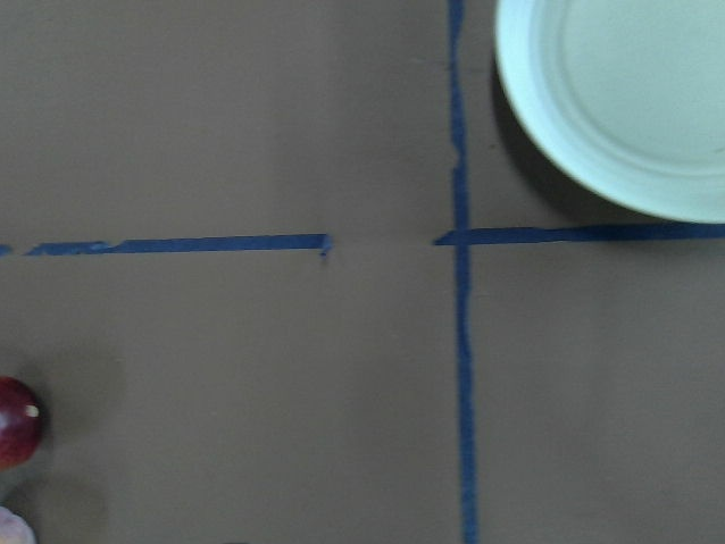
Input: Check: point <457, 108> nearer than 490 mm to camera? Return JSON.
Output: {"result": true}
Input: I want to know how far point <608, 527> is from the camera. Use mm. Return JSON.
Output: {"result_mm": 314}
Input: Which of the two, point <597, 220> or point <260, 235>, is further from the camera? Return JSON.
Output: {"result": "point <260, 235>"}
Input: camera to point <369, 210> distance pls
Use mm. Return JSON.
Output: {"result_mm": 350}
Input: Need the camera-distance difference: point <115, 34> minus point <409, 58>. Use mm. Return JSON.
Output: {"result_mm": 65}
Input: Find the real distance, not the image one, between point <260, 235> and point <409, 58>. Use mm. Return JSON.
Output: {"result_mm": 156}
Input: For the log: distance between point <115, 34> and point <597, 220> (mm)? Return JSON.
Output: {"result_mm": 376}
